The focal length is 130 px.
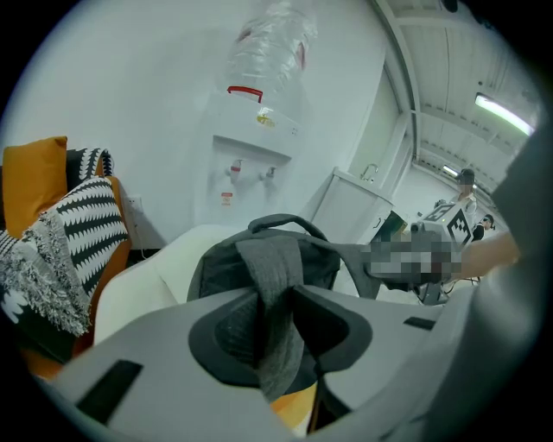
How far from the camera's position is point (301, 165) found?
2.693ft

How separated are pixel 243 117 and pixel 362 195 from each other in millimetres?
958

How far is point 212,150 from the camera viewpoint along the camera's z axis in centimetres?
27.2

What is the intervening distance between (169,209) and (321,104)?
1.054 metres

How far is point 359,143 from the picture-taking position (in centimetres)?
102.1

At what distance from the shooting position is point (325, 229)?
3.802 feet

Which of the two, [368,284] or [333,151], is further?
[333,151]

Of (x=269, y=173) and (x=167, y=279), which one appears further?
(x=269, y=173)

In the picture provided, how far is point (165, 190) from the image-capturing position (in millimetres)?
489

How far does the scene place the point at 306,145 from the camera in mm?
749

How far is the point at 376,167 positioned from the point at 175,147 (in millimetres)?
1658

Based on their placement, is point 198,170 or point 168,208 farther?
point 168,208

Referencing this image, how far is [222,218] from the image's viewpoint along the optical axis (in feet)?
1.352

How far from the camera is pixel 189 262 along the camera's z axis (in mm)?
254

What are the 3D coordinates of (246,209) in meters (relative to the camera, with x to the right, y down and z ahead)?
(-0.097, -0.033, 0.446)

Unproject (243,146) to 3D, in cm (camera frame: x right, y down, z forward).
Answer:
(-8.0, -18.5, 30.2)

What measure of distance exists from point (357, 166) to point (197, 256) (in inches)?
61.70

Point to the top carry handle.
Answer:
(284, 220)
